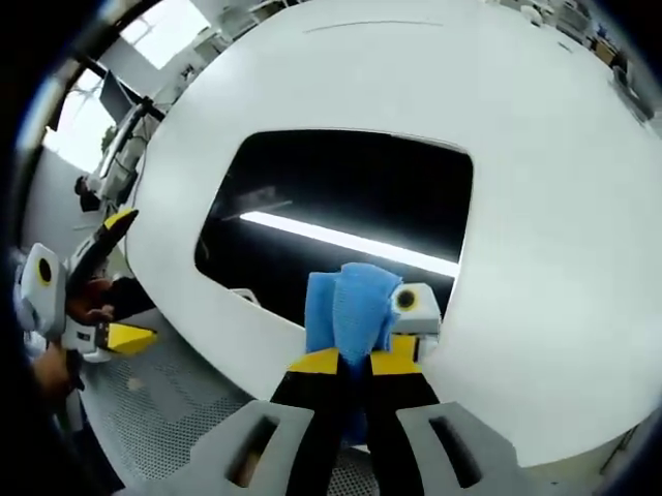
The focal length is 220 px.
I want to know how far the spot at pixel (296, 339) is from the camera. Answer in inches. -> Looks like 5.7 inches.
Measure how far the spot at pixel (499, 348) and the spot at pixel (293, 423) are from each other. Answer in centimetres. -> Looks like 12.9 centimetres.
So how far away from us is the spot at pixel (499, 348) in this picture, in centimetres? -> Its depth is about 10.6 centimetres.
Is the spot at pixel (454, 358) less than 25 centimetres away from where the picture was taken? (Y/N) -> Y
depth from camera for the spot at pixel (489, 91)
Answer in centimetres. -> The spot at pixel (489, 91) sits about 14.5 centimetres away.
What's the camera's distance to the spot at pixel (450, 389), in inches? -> Approximately 4.3 inches.
